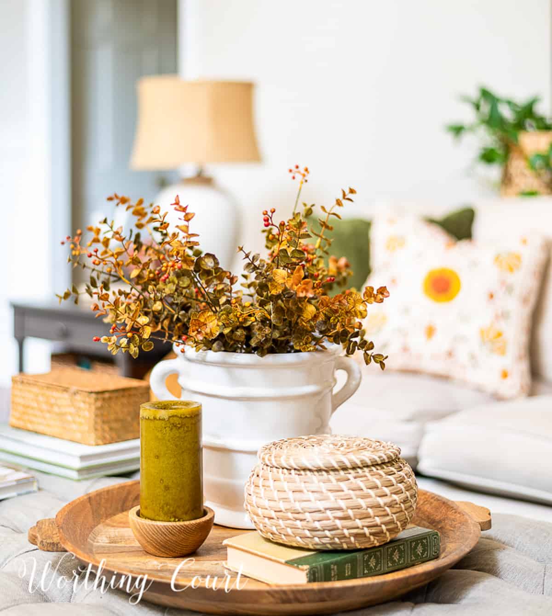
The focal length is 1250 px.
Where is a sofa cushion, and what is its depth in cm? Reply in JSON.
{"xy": [456, 303], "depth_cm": 260.4}
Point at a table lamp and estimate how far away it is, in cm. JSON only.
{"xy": [198, 144], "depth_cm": 360.7}
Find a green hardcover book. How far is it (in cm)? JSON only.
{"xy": [327, 561], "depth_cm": 144.1}
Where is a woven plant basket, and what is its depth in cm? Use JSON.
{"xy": [331, 493], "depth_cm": 145.8}
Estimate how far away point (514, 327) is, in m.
2.56
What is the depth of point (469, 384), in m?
2.55
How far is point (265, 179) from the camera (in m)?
4.20
